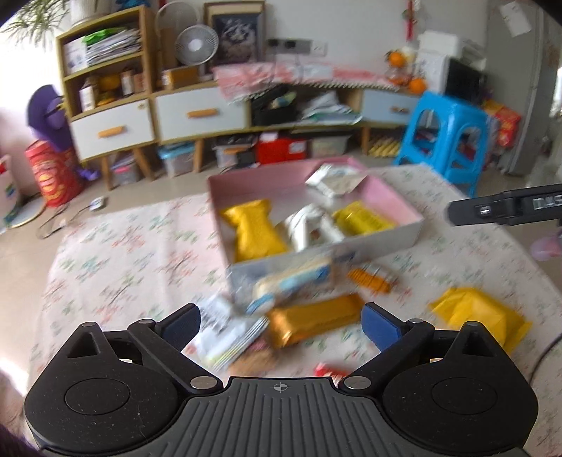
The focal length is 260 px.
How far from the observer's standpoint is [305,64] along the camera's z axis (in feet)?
3.24

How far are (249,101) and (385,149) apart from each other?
2.687 ft

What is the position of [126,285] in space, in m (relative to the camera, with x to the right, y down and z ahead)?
(-0.193, 0.052, 0.282)

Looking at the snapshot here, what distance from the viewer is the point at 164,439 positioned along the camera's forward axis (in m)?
0.04

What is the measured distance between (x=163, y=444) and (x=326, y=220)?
0.27m

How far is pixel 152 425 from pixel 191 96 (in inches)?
42.77

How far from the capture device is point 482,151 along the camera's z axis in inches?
37.20

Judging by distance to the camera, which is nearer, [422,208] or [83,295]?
[83,295]

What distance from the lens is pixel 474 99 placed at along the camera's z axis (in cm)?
112.2

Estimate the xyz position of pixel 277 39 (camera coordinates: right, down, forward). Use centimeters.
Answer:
(-2.0, -99.3, 100.0)

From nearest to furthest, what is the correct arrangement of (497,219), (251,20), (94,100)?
(497,219) < (94,100) < (251,20)

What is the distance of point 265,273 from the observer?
10.01 inches

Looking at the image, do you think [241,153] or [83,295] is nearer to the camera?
[83,295]

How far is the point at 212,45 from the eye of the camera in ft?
2.75

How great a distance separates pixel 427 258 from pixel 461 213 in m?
0.18

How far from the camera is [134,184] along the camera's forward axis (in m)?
1.08

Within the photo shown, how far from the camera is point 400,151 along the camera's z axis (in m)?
1.21

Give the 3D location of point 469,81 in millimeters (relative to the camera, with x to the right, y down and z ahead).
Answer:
(1116, -962, 1031)

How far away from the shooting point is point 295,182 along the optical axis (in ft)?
1.43

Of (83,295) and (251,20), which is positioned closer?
(83,295)

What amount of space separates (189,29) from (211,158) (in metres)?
0.64

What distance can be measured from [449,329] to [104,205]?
123.6 centimetres

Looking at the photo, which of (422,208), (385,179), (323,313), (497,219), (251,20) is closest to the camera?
(497,219)
